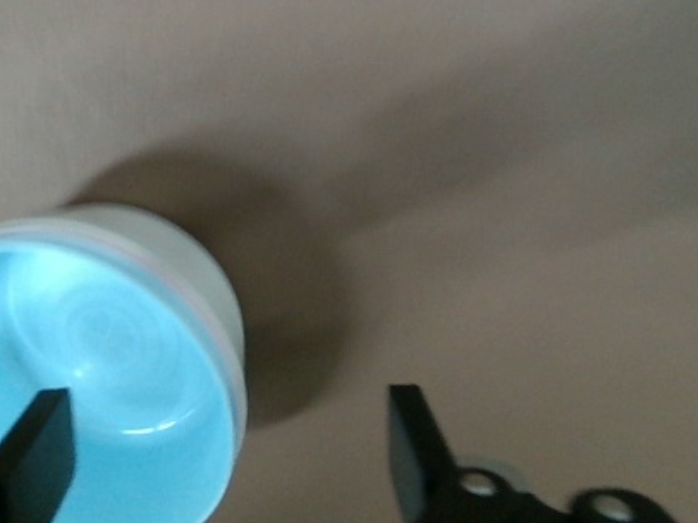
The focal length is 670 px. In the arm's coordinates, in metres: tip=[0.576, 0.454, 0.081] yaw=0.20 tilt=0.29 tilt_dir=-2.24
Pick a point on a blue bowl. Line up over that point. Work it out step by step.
Blue bowl: at (122, 353)
Spot straight below the gripper: (295, 257)
Gap right in the image ≈ -0.065 m
Gap up in the image ≈ -0.039 m
Image right, in the arm's axes = (cos(yaw), sin(yaw)) = (cos(0.20), sin(0.20)) = (0.980, 0.199)
Image up, in the arm's axes = (-sin(yaw), cos(yaw)) = (-0.199, 0.980)
Move = gap right · image right + gap up · image up = -0.065 · (0.980, 0.199) + (-0.039) · (-0.199, 0.980) = (-0.056, -0.051) m
Goal = tip + move = (0.576, 0.454) + (-0.056, -0.051) = (0.520, 0.403) m
Distance to move = √((-0.056)² + (-0.051)²) = 0.076 m
Already lined up (within 0.02 m)? 0.076 ≥ 0.02, so no
